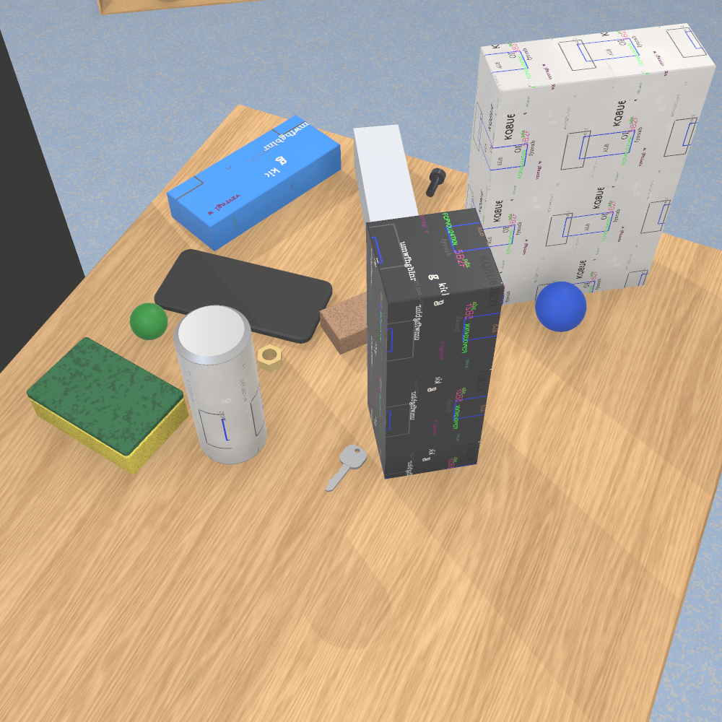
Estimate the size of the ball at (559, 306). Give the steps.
Real span ~ 4.2 cm
Opposite edges: (535, 306), (586, 306)
Apparent span = 586 - 535 = 51 px
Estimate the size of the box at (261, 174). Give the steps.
Real span ~ 16.6 cm
Opposite edges: (183, 226), (325, 134)
Apparent span = sqrt((325 - 183)**2 + (226 - 134)**2) = 169 px
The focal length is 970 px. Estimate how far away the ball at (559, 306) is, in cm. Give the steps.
Depth = focal length * real span / apparent span = 970 * 4.2 / 51 = 79.9 cm
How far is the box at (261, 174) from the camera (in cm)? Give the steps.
Depth = focal length * real span / apparent span = 970 * 16.6 / 169 = 95.3 cm
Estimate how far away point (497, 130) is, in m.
0.695
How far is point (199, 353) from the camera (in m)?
0.650
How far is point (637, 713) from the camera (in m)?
0.633
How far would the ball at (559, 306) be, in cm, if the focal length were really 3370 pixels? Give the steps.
Depth = focal length * real span / apparent span = 3370 * 4.2 / 51 = 277.5 cm
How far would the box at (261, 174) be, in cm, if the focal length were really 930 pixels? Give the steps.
Depth = focal length * real span / apparent span = 930 * 16.6 / 169 = 91.3 cm
